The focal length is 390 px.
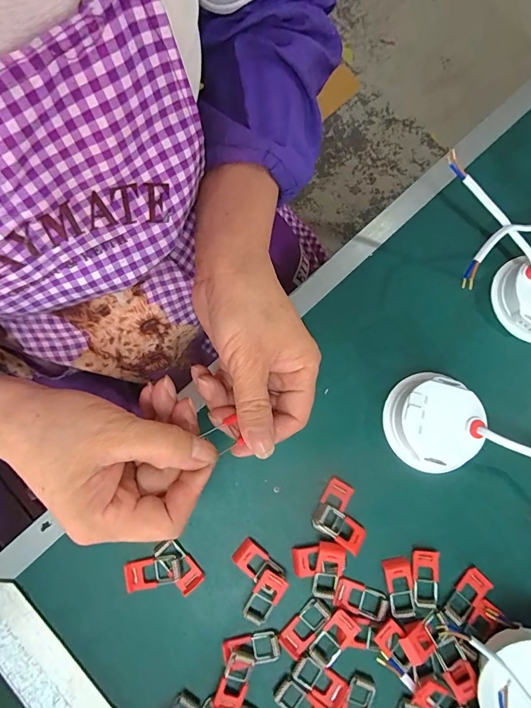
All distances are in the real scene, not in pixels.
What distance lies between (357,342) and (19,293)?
0.228 m

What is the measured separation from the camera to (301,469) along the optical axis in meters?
0.288

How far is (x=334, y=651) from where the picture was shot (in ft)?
0.861

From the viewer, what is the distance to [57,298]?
24.1 centimetres

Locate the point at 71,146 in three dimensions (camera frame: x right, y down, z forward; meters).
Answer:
(-0.092, -0.098, 0.187)

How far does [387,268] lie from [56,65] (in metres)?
0.246

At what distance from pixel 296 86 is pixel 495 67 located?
1.393 m

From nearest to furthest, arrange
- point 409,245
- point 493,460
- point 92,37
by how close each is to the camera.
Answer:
point 92,37 < point 493,460 < point 409,245

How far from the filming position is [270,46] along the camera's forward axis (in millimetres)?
249

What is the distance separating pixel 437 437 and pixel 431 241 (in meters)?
0.159

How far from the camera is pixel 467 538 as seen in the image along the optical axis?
0.282m

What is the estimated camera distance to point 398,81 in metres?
1.277

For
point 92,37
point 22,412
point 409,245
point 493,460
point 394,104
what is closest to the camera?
point 92,37

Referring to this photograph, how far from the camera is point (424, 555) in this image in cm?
27.6

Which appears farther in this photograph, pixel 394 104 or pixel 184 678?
pixel 394 104

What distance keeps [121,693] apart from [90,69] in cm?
35.6

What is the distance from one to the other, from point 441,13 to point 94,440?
179.5cm

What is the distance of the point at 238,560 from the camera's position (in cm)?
27.0

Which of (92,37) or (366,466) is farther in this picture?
(366,466)

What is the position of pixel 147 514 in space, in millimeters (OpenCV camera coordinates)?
(-59, 81, 199)

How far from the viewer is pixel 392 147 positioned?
1.231 metres

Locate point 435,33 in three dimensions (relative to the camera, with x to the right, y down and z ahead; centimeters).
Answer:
(56.6, -106.6, 131.1)
